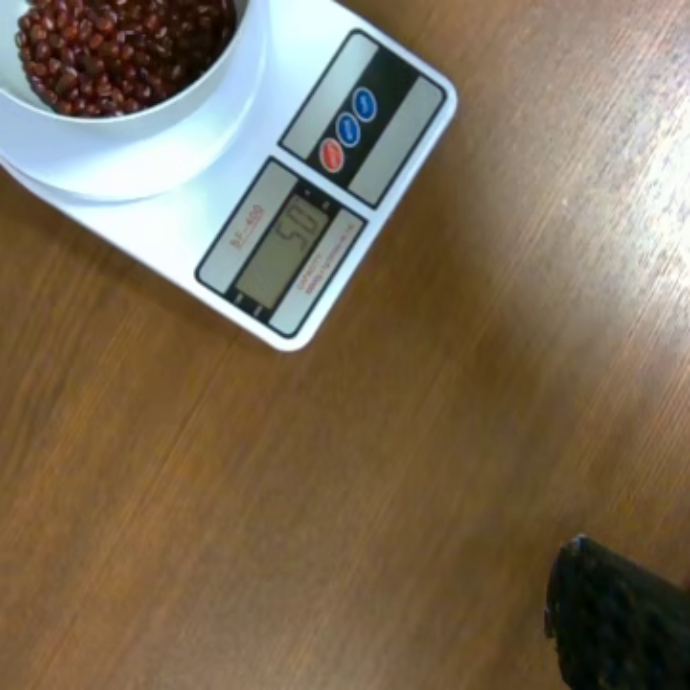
gap fingertips the display seen at (x=282, y=252): 21.2 centimeters
the scale seen at (x=244, y=200) side relative to gripper (left/right): left
fingers to the scale seen at (x=244, y=200) forward along the approach axis: 22.0 centimeters
